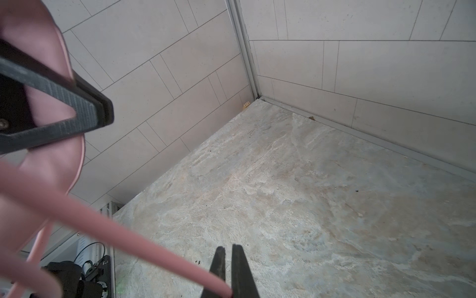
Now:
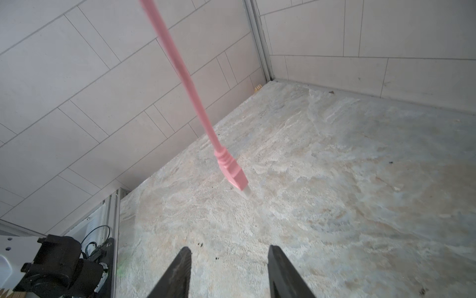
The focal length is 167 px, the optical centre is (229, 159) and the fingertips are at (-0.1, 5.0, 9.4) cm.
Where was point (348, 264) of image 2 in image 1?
[322, 279]
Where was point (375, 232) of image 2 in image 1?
[343, 251]
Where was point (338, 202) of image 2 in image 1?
[316, 225]
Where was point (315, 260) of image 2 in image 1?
[297, 276]
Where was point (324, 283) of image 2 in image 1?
[304, 295]
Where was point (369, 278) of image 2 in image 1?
[337, 290]
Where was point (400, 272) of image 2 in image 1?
[360, 285]
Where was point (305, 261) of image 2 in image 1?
[289, 277]
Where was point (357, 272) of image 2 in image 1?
[329, 285]
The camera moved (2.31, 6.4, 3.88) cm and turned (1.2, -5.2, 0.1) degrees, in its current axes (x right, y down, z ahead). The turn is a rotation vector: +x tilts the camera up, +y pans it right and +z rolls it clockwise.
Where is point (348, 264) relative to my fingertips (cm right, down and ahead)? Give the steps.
In image 1: (322, 279)
Lens distortion: small, but non-square pixels can throw off triangulation
Depth ~ 23.2 cm
Right of the camera ~ 16.6 cm
Down from the camera ~ 13.5 cm
Offset = (right, down, depth) - fingertips = (16.6, 13.5, 23.2) - (-0.1, 5.0, 9.4) = (16.7, 8.5, 13.8) cm
Between the fingers? no
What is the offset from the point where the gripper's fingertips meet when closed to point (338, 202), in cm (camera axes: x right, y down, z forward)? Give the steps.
In image 1: (316, 225)
Lens distortion: small, but non-square pixels can throw off triangulation
Depth ~ 28.6 cm
Right of the camera ~ 18.7 cm
Down from the camera ~ 6.8 cm
Offset = (right, down, depth) - fingertips = (18.7, 6.8, 28.6) - (-0.1, 5.0, 9.4) = (18.8, 1.8, 19.2) cm
Between the fingers? no
